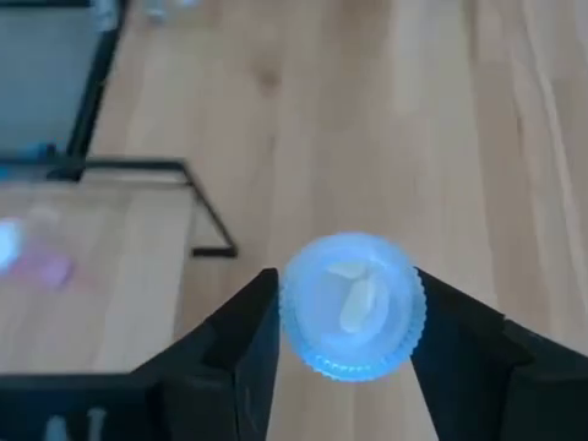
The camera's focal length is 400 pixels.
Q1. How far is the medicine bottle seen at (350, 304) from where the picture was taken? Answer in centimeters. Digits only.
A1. 8.2

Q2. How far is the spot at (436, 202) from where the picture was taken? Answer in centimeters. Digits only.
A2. 43.1

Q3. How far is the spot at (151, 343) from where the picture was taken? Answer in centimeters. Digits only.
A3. 26.2

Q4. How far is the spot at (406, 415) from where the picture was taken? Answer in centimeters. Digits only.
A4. 36.3

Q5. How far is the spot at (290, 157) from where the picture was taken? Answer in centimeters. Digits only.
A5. 46.7

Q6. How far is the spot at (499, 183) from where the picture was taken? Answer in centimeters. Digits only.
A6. 43.2

